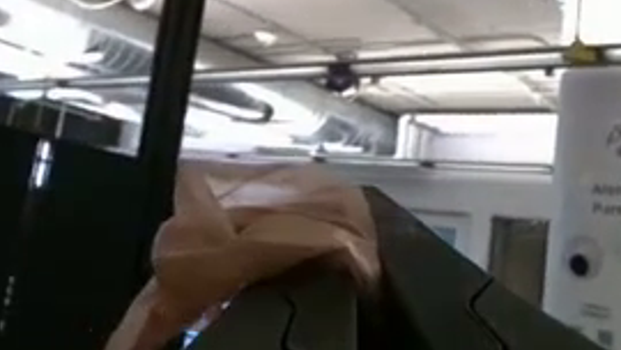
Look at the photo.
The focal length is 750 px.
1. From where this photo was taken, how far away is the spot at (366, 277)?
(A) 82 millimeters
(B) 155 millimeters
A
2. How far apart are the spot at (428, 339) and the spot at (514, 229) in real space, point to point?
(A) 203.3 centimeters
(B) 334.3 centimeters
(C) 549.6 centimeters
C
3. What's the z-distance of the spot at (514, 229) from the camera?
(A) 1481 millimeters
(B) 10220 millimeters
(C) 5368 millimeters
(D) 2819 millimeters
C
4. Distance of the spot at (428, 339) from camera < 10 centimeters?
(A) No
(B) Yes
B
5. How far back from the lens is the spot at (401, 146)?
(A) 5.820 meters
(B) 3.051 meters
A
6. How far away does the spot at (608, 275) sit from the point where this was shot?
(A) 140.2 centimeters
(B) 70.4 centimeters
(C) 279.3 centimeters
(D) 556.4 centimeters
C
